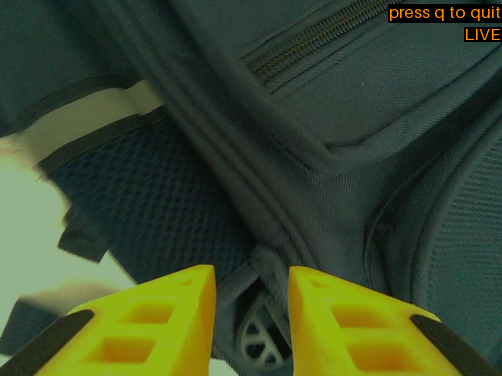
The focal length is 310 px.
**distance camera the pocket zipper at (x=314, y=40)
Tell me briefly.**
Somewhere near 0.106 m.

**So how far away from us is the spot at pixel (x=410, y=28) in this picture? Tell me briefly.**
Roughly 0.120 m from the viewpoint.

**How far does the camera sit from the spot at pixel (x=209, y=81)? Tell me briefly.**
Somewhere near 0.102 m.

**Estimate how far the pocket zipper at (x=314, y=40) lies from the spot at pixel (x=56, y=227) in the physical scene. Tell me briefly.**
Estimated: 0.139 m.

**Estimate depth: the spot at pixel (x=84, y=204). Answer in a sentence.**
It's 0.101 m away.

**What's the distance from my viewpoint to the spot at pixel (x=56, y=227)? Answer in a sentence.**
The camera is 0.143 m from the spot at pixel (x=56, y=227).

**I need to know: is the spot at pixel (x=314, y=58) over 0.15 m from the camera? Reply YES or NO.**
NO

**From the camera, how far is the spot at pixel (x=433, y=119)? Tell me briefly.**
Looks like 0.117 m.

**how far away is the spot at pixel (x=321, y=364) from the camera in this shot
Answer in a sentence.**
I'd say 0.056 m.

